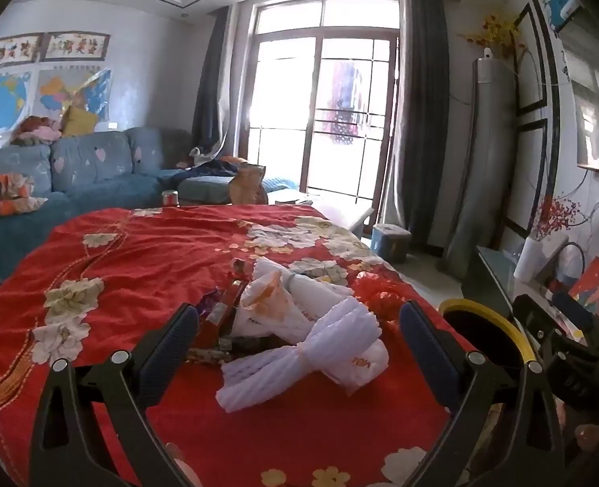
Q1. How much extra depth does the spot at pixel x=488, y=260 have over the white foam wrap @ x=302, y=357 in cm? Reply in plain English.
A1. With the white foam wrap @ x=302, y=357 set to zero depth, the spot at pixel x=488, y=260 sits at 77.7 cm.

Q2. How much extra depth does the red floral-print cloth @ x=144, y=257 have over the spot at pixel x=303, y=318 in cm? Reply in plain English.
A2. With the spot at pixel x=303, y=318 set to zero depth, the red floral-print cloth @ x=144, y=257 sits at 15.0 cm.

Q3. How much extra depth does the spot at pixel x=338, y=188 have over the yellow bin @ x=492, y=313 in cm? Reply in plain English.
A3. With the yellow bin @ x=492, y=313 set to zero depth, the spot at pixel x=338, y=188 sits at 208.8 cm.

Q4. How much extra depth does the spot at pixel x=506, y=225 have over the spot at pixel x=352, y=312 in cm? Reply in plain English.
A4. With the spot at pixel x=352, y=312 set to zero depth, the spot at pixel x=506, y=225 sits at 119.7 cm.

